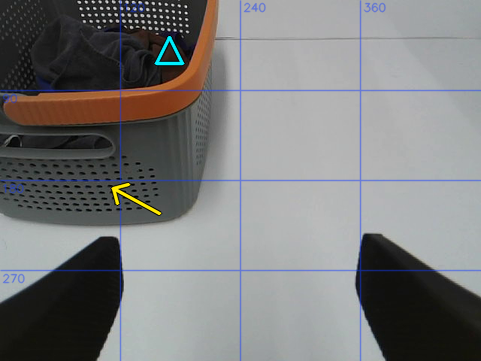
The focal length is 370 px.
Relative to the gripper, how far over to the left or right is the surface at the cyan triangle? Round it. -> left by 3 inches
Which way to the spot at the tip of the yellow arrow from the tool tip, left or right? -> left
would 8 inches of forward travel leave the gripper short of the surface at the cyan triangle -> yes
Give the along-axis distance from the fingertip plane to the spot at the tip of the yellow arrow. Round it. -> 9 inches
